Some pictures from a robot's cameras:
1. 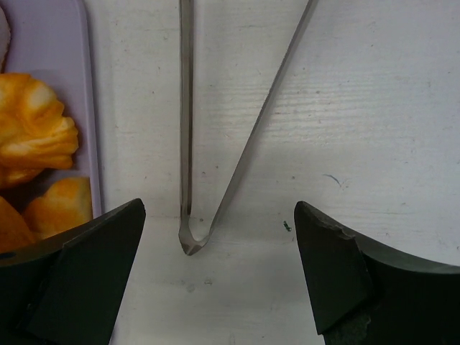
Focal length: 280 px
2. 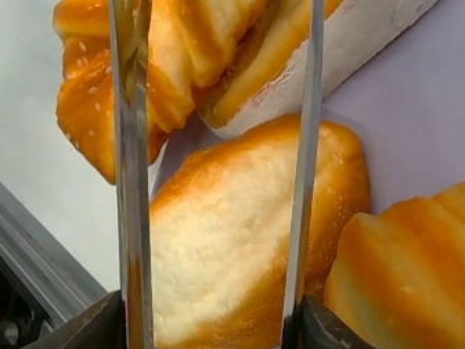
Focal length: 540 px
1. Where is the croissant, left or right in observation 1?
left
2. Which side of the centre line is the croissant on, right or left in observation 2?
right
